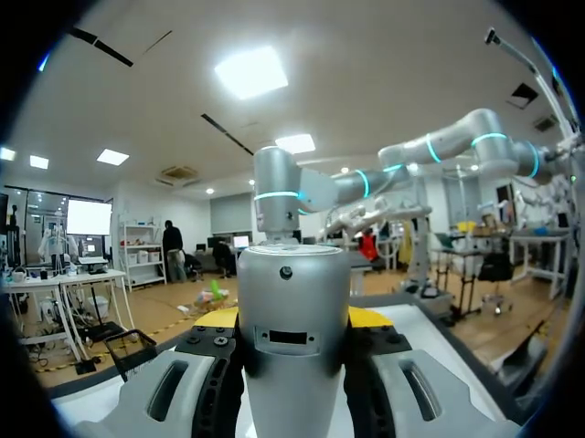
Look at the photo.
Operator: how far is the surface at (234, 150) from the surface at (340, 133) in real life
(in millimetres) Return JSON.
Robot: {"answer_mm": 1873}
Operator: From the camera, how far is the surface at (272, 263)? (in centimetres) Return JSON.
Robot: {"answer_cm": 7.2}
